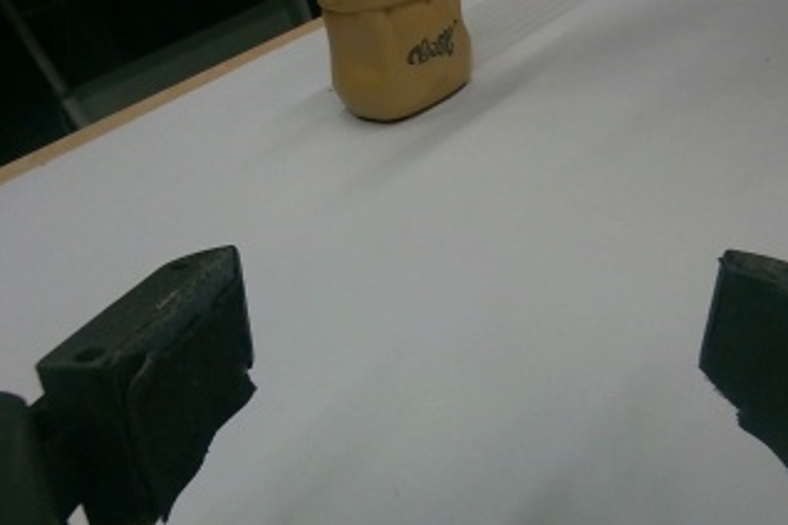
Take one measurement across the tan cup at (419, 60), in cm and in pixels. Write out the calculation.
True span ~ 7.8 cm
Edges: (333, 60), (469, 60)
Span in the image = 469 - 333 = 136 px
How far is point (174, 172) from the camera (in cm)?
31.7
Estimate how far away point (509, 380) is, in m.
0.168
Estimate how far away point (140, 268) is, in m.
0.249
